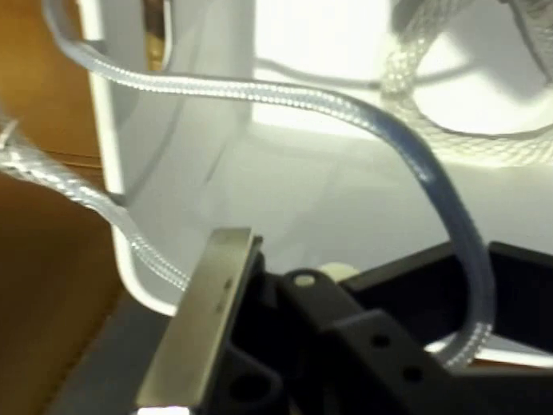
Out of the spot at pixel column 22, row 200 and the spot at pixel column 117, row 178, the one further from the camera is the spot at pixel column 22, row 200.
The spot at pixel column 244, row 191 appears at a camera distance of 35.6 cm.
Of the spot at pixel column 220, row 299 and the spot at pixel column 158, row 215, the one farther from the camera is the spot at pixel column 158, row 215.
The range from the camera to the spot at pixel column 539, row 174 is 37.4 cm.
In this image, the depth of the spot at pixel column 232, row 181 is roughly 36.1 cm.
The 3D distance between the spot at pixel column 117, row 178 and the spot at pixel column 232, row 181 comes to 12.2 cm.
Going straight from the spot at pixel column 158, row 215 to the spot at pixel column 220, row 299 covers 18.5 cm.
